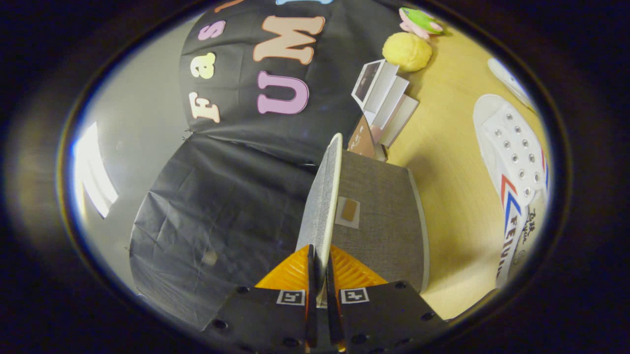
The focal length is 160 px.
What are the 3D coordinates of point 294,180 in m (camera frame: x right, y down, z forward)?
(-0.176, -0.024, 1.100)

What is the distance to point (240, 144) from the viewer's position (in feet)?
3.890

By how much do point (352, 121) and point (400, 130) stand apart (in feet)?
1.956

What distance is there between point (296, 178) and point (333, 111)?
0.566 metres

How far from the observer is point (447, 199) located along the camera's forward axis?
19.2 centimetres

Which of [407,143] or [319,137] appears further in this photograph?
[319,137]

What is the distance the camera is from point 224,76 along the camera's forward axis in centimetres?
69.9

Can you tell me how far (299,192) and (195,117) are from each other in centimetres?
127.9

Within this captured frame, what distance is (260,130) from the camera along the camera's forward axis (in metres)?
1.084

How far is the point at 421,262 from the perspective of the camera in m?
0.176

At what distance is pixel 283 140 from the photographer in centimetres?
113.0

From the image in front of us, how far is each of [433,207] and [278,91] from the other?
100.3cm

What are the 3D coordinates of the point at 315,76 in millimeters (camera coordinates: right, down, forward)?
(-24, -667, 696)

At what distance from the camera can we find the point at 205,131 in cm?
118.0

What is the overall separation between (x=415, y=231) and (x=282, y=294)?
22.3 cm

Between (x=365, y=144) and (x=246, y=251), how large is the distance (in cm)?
84.0

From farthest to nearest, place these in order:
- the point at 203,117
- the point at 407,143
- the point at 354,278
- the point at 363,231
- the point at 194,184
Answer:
the point at 203,117, the point at 194,184, the point at 407,143, the point at 363,231, the point at 354,278

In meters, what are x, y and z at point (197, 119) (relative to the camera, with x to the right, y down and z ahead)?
(-1.146, -0.681, 1.068)

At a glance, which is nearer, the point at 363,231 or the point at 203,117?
the point at 363,231

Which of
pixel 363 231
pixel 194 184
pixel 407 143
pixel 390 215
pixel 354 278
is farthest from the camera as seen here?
pixel 194 184

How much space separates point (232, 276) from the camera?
2.106 feet

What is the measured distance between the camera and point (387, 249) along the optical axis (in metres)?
0.178
